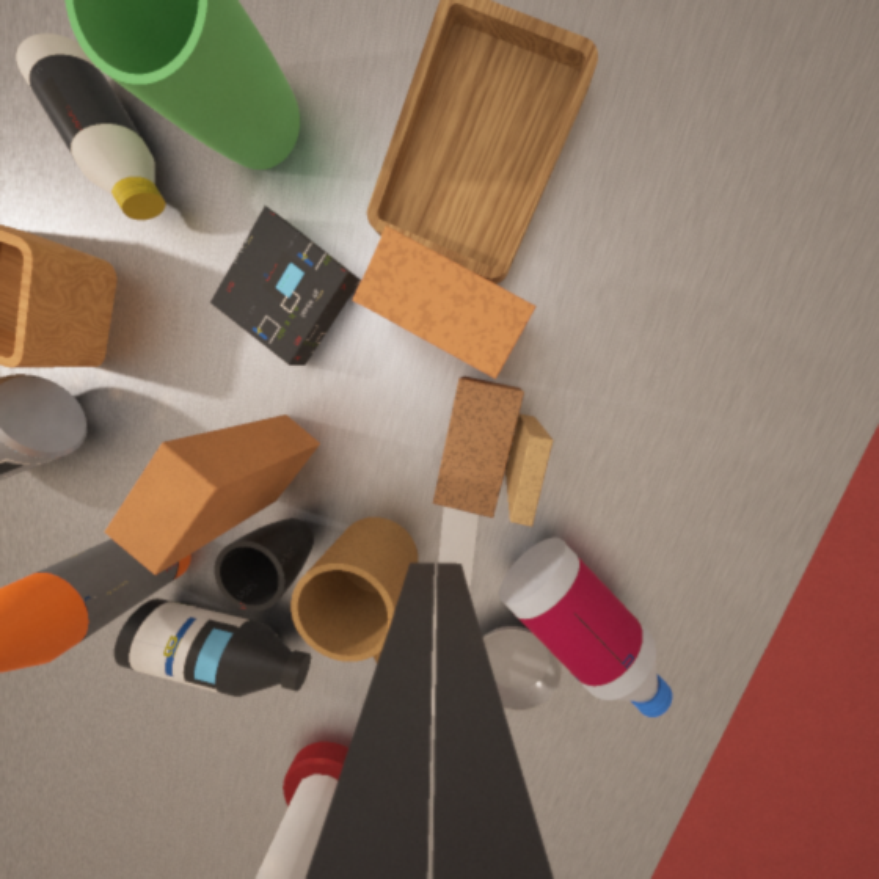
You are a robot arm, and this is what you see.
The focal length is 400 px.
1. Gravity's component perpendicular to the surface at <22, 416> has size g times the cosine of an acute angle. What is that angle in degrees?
90 deg.
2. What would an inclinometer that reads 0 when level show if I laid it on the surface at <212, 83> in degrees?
89 deg.
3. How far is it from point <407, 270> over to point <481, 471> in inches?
5.3 inches.
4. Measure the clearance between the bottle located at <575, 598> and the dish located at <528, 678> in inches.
0.3 inches.
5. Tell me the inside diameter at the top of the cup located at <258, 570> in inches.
1.9 inches.
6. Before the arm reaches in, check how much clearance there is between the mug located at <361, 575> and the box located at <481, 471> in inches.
2.2 inches.
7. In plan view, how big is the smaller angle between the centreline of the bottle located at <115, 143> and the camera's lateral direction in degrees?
60 deg.
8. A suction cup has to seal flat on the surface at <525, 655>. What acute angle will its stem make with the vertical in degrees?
0 deg.
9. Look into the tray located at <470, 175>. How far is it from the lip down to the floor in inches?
0.6 inches.
